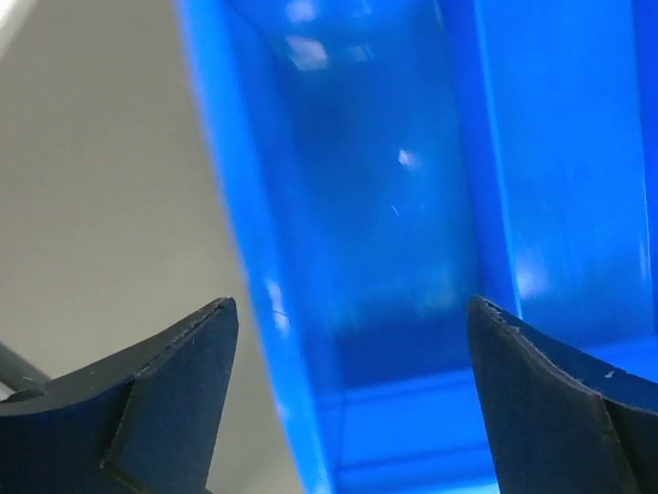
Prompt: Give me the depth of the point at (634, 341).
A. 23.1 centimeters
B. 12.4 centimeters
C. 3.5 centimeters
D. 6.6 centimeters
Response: A

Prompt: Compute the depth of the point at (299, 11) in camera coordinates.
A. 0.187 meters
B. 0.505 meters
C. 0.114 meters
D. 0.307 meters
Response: A

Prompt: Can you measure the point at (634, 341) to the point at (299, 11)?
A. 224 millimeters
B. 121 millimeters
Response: A

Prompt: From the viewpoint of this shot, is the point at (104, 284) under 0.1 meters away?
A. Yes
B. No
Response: B

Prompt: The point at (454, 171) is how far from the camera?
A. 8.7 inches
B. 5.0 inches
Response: A

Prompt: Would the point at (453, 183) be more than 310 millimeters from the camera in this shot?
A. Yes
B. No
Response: B

